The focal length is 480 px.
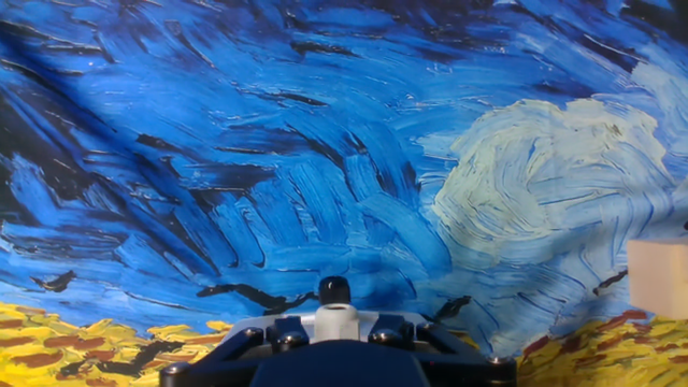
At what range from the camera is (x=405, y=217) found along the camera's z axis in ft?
1.446

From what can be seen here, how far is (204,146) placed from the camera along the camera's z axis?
1.427 feet

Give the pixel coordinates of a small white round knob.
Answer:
[335, 318]

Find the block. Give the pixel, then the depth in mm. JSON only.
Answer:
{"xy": [657, 276], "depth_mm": 411}

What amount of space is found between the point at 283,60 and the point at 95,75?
166 millimetres

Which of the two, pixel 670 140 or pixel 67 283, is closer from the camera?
pixel 67 283

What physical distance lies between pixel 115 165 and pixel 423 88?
27.8 cm

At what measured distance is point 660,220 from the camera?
1.471ft

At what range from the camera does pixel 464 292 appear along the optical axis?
0.440 m

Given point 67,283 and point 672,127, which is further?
point 672,127

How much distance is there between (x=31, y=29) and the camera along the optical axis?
429 millimetres

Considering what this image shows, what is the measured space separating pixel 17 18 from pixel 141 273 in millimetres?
250

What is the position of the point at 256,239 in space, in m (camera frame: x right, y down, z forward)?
(-0.082, 0.045, 0.434)

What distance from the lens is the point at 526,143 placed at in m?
0.448

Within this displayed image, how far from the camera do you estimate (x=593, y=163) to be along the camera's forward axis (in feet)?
1.479

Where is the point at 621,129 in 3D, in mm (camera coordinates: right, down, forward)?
(255, -55, 454)

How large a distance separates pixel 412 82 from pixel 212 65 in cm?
18.1

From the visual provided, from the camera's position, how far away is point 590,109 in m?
0.452
